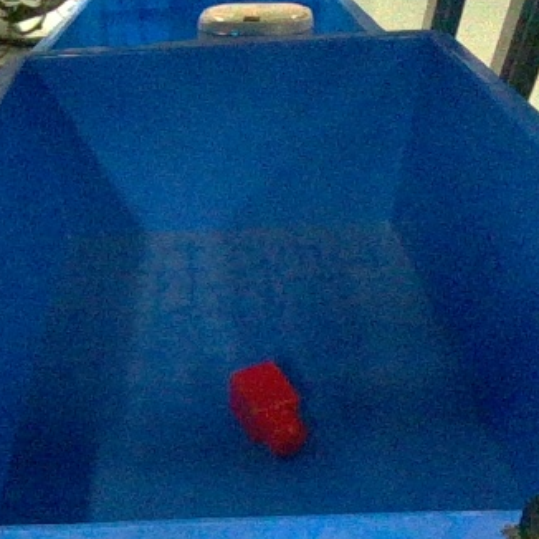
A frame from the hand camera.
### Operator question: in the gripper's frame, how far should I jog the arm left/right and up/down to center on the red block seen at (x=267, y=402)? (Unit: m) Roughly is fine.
right 0.04, down 0.16

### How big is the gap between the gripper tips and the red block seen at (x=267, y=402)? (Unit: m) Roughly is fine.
0.31

